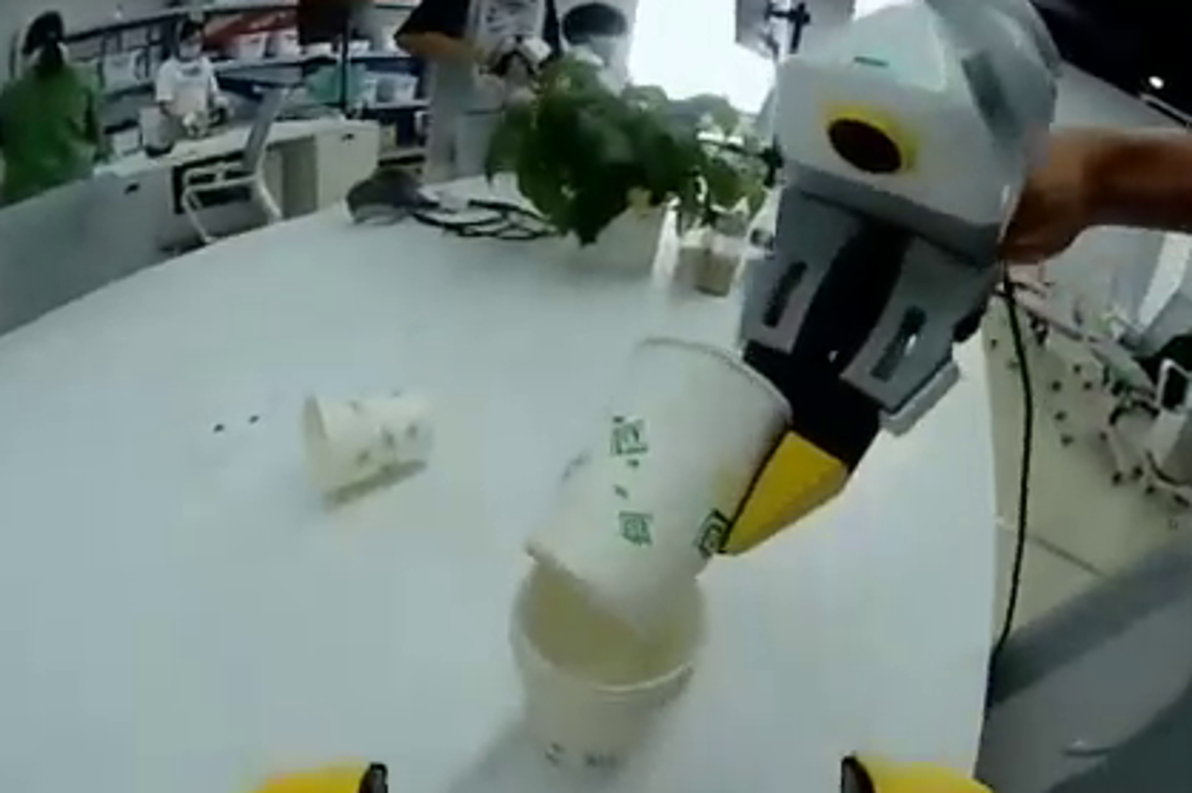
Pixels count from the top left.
Q: How far would I have to move to get from the white paper cup seen at 645,503 to the plant seen at 588,152 in a straight line? Roughly is fine. Tell me briefly.
A: About 64 centimeters apart.
Q: How wide does the white paper cup seen at 645,503 measure? Roughly is fine. Tell me briefly.
A: It measures about 5 centimeters.
Q: Range to the plant? Roughly is fine. Tell me briefly.
A: Close to 67 centimeters.
